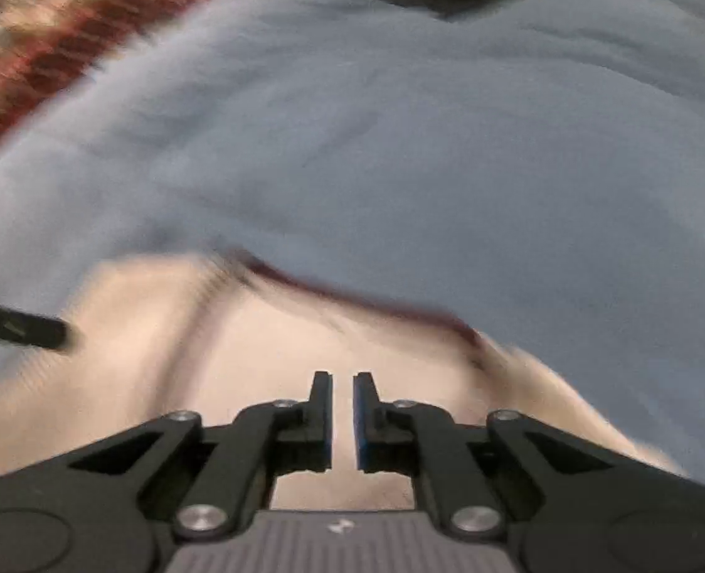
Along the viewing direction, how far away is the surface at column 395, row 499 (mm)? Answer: 181 millimeters
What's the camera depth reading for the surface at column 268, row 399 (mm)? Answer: 216 millimeters
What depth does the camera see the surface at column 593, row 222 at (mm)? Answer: 259 millimeters
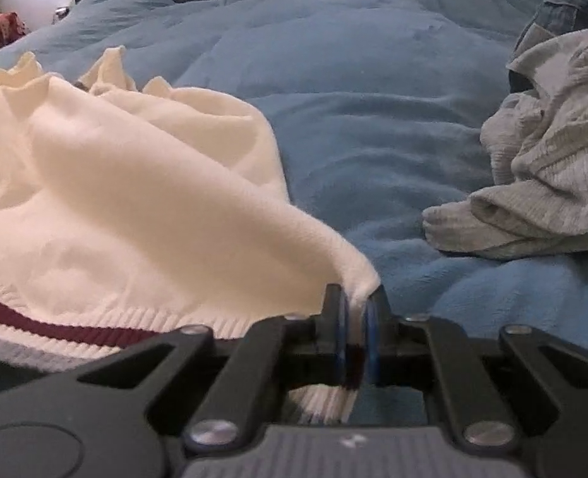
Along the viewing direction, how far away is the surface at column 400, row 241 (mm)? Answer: 229 millimeters
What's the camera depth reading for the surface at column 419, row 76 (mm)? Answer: 380 millimeters
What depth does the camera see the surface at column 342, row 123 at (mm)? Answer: 316 millimeters
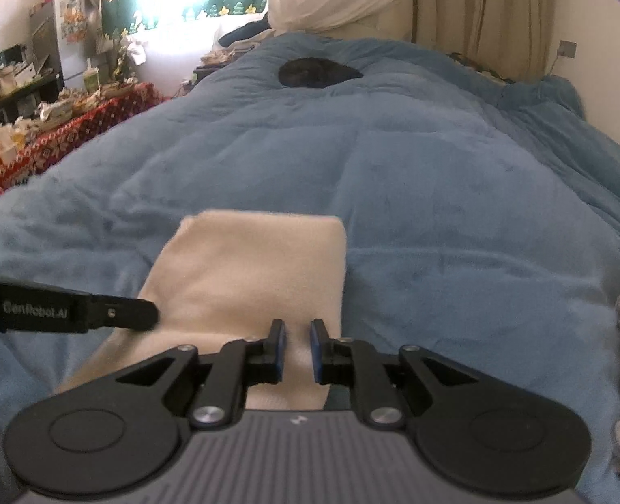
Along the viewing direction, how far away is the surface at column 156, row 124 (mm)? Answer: 525 millimeters
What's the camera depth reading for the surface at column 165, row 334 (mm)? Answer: 144 millimeters
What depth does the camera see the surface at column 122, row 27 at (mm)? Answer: 1529 millimeters
